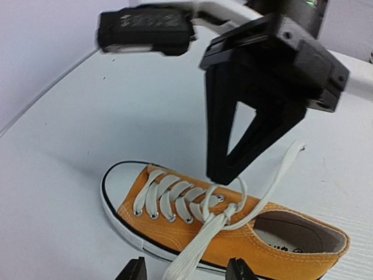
In the left-right direction, the shoe at pixel (182, 225) is displaced from the claw by 0.7 cm left.
Only counting the approach direction, the shoe at pixel (182, 225) is forward of the fingertip plane by 9.1 cm.
